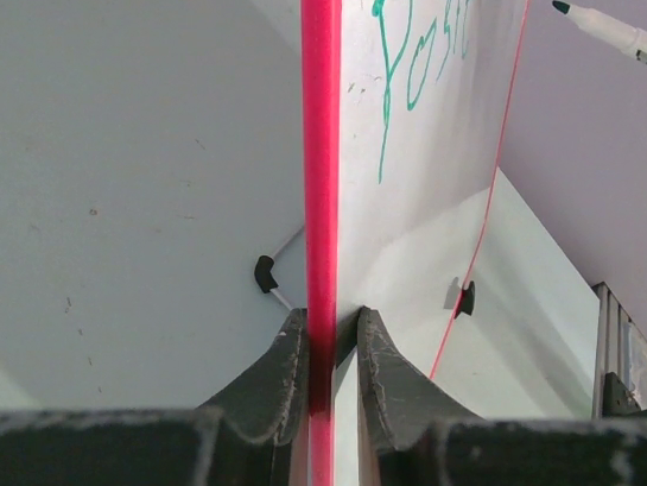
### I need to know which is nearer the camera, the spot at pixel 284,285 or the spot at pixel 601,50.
the spot at pixel 284,285

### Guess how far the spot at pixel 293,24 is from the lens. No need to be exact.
540 mm

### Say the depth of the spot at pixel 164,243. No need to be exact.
306 mm

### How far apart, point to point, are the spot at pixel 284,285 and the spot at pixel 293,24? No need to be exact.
322 mm

